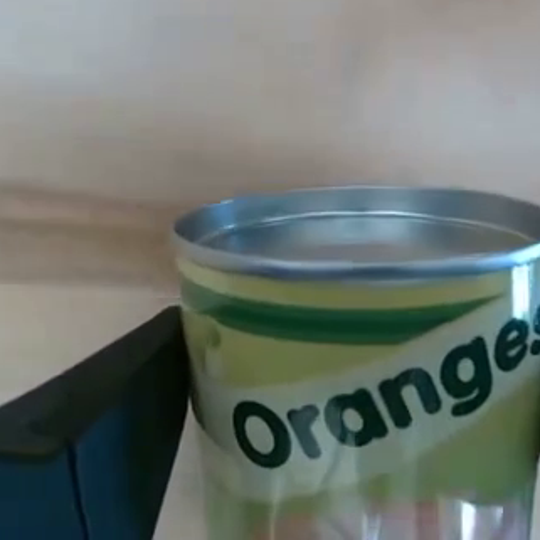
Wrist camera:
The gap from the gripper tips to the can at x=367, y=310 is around 1.7 inches.
